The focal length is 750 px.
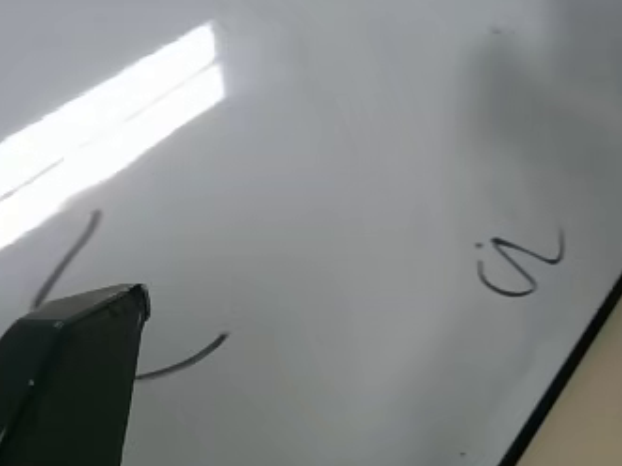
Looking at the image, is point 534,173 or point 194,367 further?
point 534,173

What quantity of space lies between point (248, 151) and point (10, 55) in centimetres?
6.0

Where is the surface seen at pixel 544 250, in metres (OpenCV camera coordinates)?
(0.077, 0.006, 0.242)

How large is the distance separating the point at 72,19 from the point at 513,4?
0.527ft

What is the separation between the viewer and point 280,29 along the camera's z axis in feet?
0.692

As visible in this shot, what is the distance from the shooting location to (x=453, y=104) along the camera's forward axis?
239 millimetres

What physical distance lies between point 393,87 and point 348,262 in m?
0.060

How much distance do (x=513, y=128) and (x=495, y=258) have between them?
4.9 centimetres

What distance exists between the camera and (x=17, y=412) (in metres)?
0.064

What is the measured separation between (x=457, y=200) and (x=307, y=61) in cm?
6.3

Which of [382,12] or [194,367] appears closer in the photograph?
[194,367]

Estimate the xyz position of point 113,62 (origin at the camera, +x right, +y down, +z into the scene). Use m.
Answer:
(-0.048, -0.041, 0.181)

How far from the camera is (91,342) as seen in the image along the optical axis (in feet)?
0.270

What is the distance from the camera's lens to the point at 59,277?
0.514 ft

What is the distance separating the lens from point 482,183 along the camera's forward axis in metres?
0.236

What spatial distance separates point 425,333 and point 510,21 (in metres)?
0.124

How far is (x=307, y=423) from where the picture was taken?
18.0 centimetres

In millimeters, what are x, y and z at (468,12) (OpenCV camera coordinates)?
(54, -76, 254)

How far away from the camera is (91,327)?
0.272ft

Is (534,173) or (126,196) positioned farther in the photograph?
(534,173)

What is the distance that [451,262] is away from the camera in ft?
0.726
